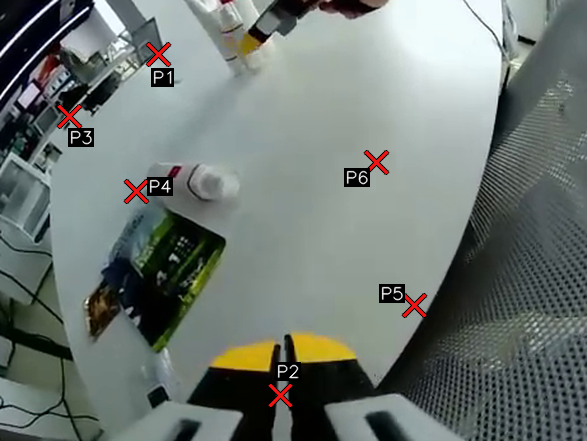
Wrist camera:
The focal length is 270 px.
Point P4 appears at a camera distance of 12.4 in.
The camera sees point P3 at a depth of 57.6 in.
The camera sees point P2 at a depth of 5.6 in.
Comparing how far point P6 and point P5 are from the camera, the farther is point P6.
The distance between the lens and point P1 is 33.5 in.
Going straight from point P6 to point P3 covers 93.0 in.
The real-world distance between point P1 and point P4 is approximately 35.8 in.
